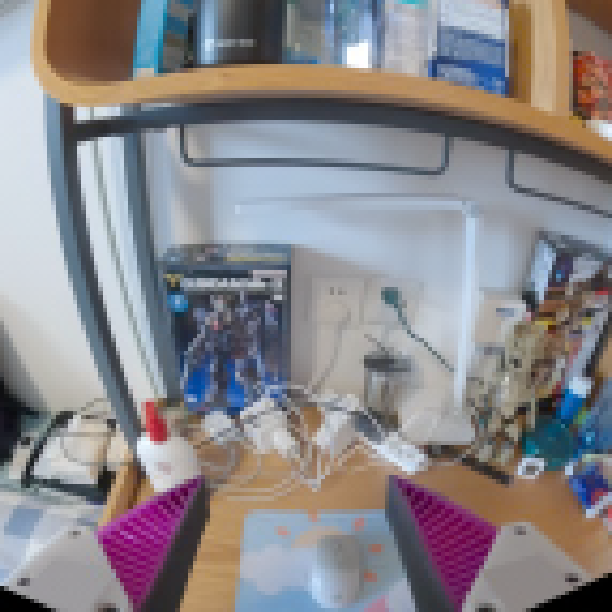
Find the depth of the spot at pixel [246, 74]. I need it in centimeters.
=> 21.4
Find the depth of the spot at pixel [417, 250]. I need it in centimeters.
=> 57.8
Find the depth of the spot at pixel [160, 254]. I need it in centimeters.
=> 58.7
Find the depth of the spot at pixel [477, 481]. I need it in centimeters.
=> 53.4
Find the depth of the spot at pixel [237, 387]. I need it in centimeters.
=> 61.8
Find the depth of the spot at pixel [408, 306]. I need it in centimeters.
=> 62.3
